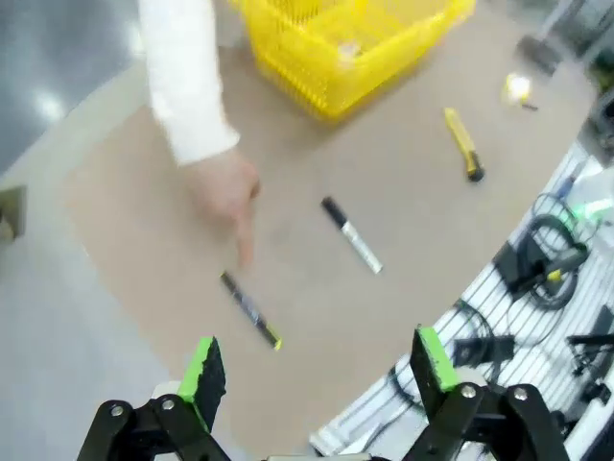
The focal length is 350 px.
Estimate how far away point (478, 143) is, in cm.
56.9
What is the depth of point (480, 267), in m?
0.513
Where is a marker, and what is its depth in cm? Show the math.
Pixel: (331, 206)
Endpoints: (324, 198), (379, 271)
Span in pixels = sqrt((379 - 324)**2 + (271 - 198)**2) = 91 px
Real span ~ 13.5 cm
Distance = focal length * real span / span in pixels = 350 * 13.5 / 91 = 51.9 cm
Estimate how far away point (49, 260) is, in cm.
129.3
